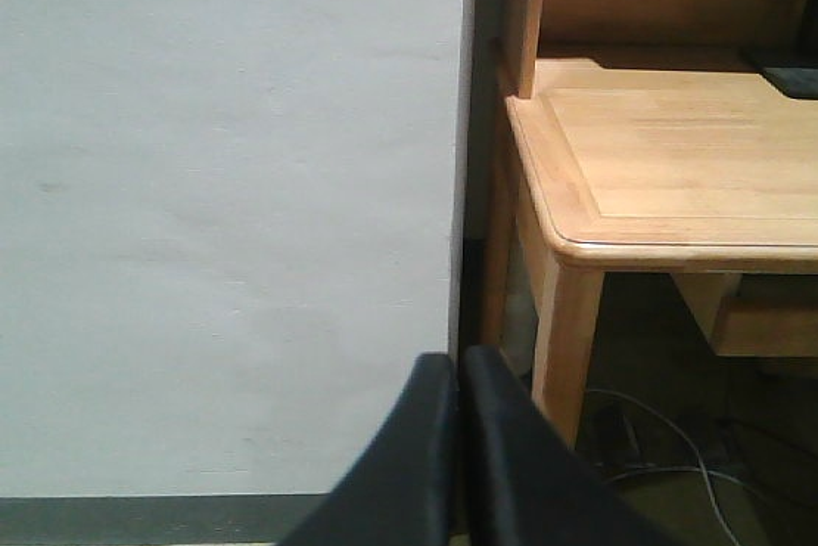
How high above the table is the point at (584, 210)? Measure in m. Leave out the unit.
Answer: 0.000
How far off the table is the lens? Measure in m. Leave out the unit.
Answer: 0.294
